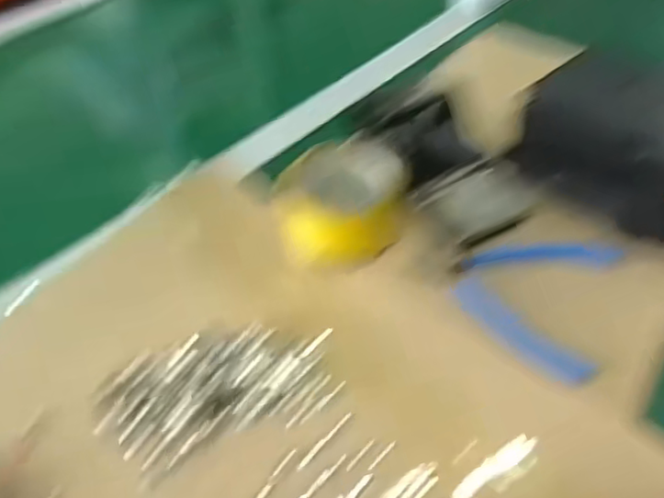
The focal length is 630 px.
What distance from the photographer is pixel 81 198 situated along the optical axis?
123.4cm

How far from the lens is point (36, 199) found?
116.0 cm

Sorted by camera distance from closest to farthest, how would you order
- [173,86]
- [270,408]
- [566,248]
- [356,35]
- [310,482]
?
[310,482]
[270,408]
[566,248]
[356,35]
[173,86]

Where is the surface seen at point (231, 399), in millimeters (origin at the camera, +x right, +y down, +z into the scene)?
(-63, 94, 397)

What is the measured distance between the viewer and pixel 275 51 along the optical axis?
119.5 cm

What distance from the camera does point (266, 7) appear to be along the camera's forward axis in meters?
1.145

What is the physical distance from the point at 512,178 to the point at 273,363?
23.1 centimetres

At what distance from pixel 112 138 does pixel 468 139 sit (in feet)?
3.149

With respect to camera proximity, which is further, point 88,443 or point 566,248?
point 566,248

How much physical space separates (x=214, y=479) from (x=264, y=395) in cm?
5.8

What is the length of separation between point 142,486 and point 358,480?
124mm

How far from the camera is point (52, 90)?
3.808 ft

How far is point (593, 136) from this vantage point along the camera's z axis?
1.512ft

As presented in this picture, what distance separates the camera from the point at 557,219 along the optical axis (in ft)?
1.501

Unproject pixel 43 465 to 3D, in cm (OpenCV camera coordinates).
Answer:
(-17.1, 12.8, 37.9)

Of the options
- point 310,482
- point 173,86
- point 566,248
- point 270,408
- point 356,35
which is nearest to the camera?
point 310,482

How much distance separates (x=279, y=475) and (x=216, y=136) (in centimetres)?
118.7

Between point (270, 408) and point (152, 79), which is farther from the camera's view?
point (152, 79)

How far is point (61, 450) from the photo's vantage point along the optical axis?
385mm

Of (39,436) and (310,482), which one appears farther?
(39,436)

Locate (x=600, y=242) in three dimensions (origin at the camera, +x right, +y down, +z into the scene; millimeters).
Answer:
(194, -5, 445)

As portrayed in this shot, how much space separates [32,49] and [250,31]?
1.246ft

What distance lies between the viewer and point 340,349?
410 millimetres
